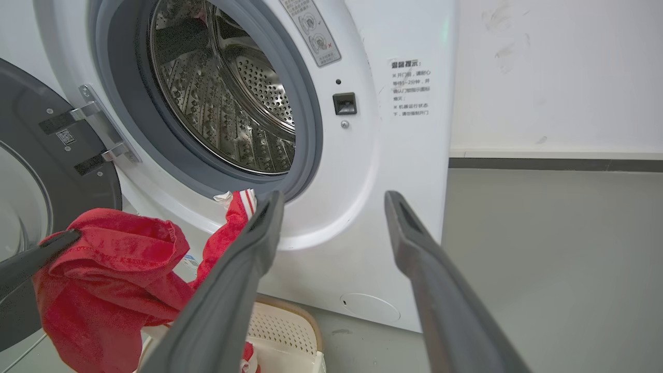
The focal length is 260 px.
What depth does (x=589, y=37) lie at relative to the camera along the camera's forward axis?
561 mm

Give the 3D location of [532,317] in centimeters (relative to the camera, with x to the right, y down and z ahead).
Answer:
(40.0, 26.4, 48.1)

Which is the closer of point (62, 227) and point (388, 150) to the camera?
point (388, 150)

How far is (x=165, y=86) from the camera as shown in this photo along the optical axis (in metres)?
0.448

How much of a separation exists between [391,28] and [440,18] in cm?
3.4

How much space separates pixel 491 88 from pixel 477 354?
2.754 feet

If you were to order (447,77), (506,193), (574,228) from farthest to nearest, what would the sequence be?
(506,193) > (574,228) > (447,77)

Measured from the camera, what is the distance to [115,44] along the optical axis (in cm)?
32.4

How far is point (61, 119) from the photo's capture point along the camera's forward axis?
0.357 m

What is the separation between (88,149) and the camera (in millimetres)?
387

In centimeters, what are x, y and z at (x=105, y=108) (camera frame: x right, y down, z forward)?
(-35.7, -12.0, 39.1)

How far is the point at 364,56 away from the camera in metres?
0.214

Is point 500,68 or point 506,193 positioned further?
point 506,193

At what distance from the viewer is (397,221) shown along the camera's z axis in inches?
3.65

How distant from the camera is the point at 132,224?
255mm

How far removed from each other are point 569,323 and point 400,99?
573 mm

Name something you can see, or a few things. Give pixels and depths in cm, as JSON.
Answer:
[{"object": "dark skirting", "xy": [559, 162], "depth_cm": 75.3}, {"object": "washing machine", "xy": [403, 155], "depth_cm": 25.1}, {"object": "cream basket", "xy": [282, 326], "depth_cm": 48.6}, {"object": "red garment", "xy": [109, 274], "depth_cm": 21.8}]

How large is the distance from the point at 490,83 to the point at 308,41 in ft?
2.231
